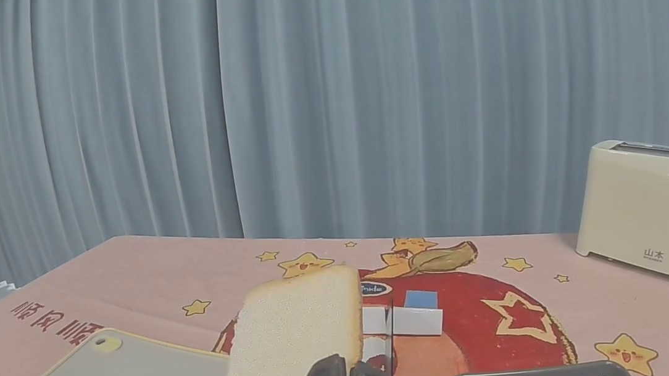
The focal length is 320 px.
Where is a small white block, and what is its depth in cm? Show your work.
Position in the image: (407, 320)
Endpoints: (392, 320), (441, 322)
Size in pixels = sqrt((441 - 392)**2 + (322 - 320)**2) = 49 px
Actual size ~ 4.9 cm
Distance = focal length * actual size / size in pixels = 320 * 4.9 / 49 = 32.0 cm
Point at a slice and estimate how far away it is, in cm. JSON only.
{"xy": [291, 323], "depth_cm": 11.0}
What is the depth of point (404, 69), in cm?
91.5
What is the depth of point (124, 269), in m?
0.500
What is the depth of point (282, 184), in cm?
109.0
